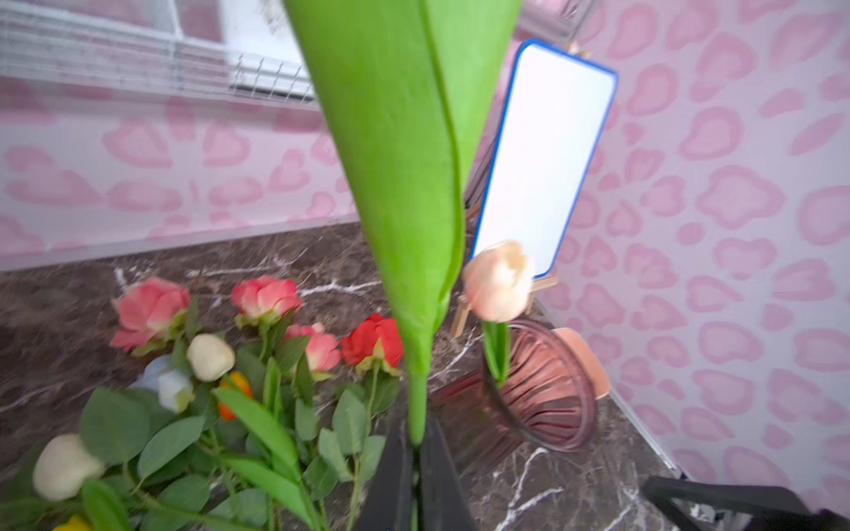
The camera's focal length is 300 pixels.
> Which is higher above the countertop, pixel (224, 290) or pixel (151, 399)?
It's pixel (151, 399).
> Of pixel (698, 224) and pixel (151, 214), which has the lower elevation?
Pixel (151, 214) is lower.
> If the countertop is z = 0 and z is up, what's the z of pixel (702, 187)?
It's 29.4 cm up.
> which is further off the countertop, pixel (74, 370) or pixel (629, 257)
Pixel (629, 257) is higher.
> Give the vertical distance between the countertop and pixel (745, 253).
Its height is 26.1 cm.
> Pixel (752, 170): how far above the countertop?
Its height is 34.1 cm.
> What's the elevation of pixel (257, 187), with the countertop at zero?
It's 6.2 cm up.
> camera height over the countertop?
It's 39.0 cm up.
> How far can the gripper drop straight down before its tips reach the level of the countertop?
The tips are 29.2 cm up.
